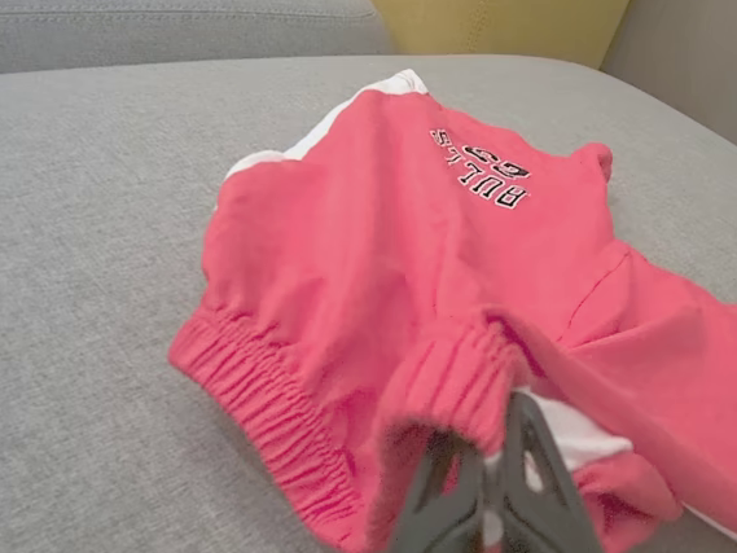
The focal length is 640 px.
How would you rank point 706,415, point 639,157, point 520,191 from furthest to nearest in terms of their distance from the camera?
1. point 639,157
2. point 520,191
3. point 706,415

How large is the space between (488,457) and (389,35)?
76.4 centimetres

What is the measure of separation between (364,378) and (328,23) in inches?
22.92

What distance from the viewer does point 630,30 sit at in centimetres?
89.4

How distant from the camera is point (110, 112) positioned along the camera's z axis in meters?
0.331

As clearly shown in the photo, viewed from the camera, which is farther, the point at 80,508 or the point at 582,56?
the point at 582,56

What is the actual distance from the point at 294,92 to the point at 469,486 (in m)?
0.348

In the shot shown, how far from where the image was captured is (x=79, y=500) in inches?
6.57

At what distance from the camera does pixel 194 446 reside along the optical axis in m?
0.185

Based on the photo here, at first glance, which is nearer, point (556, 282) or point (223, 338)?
point (223, 338)

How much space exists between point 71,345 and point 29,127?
0.140 meters

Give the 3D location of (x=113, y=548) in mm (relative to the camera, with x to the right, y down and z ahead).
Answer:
(-62, 66, 159)

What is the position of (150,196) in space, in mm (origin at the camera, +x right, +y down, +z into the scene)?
(-84, -30, 273)

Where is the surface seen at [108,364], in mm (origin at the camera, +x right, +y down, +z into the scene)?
(-76, 27, 202)

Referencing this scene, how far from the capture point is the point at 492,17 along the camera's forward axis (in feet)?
2.425

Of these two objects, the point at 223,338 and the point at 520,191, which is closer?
the point at 223,338

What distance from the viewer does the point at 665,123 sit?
55.6cm

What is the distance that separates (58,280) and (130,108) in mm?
139

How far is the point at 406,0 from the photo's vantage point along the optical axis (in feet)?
2.574

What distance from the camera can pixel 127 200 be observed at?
0.268 metres

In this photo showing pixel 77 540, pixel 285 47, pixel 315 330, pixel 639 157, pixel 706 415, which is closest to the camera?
pixel 77 540

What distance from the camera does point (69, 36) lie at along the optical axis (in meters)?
0.537

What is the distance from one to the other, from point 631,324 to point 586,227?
6.9cm
